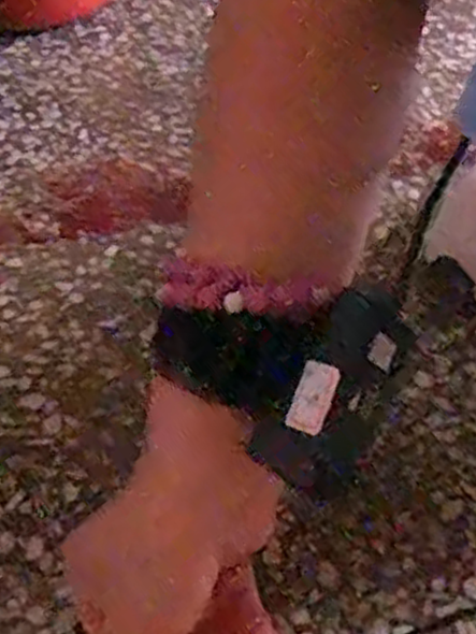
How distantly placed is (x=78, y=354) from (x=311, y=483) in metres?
0.15

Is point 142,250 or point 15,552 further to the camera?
point 142,250

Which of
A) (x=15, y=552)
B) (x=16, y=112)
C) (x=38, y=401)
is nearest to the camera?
(x=15, y=552)

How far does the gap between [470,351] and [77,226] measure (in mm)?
269

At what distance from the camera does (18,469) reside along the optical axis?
0.44 m

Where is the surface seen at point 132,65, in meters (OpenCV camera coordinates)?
(-0.090, -0.215, 0.675)

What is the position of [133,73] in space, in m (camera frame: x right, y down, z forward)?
(-0.088, -0.205, 0.668)

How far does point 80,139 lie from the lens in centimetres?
61.0

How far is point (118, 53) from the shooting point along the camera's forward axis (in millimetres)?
688

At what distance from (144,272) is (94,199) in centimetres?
7.9

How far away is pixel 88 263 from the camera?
0.54 metres

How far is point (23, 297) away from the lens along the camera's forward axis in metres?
0.51

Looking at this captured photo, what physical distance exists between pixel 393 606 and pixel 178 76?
1.431 ft

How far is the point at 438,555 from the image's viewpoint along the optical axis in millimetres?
441

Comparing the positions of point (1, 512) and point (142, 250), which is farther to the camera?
point (142, 250)

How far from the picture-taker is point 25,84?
645 mm

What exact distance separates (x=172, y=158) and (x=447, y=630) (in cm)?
35.8

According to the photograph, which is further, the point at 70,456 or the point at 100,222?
the point at 100,222

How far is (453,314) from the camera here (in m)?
0.53

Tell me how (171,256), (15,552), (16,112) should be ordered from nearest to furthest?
(15,552) < (171,256) < (16,112)

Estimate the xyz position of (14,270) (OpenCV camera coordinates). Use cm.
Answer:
(-14.4, -3.0, 52.1)

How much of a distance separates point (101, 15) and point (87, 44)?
1.82 inches

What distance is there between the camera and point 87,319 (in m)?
0.50
